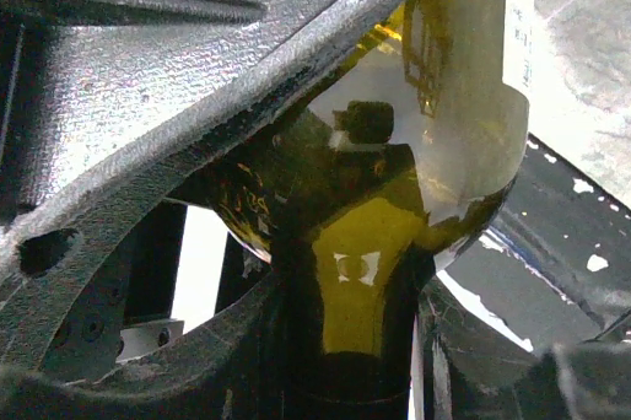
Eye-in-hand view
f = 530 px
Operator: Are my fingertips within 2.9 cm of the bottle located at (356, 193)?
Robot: No
